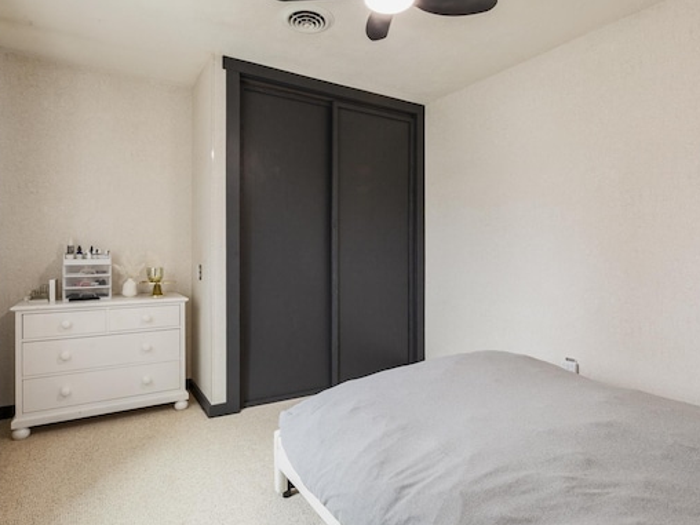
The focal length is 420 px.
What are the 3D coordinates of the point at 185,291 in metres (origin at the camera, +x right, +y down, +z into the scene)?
(-1.32, 0.23, 3.35)

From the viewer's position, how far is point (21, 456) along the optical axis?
7.42 feet

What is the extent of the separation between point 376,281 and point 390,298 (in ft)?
0.69

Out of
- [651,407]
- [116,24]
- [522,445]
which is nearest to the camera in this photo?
[522,445]

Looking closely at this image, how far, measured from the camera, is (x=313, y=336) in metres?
3.29

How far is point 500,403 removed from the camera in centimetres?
152

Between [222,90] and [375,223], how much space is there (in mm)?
1547

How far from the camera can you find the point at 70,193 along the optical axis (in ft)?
9.75

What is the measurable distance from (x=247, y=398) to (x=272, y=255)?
105cm

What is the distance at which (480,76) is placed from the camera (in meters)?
3.08

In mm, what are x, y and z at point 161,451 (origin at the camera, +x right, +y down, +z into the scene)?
(-1044, 1047, 2335)

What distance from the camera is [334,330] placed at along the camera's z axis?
11.0 ft

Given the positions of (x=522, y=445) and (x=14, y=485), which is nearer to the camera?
(x=522, y=445)

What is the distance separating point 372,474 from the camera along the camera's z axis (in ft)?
3.91

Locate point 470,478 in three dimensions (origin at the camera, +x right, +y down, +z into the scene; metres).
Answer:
(0.31, 0.55, 1.07)

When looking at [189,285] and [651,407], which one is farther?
[189,285]

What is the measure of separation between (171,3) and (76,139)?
1.37m

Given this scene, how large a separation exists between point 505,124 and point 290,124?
158 centimetres

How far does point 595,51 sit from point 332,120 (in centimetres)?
181

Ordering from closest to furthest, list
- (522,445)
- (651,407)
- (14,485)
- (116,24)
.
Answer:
(522,445), (651,407), (14,485), (116,24)

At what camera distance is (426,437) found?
4.28 ft

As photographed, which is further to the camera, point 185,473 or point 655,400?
point 185,473

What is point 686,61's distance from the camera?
6.63ft
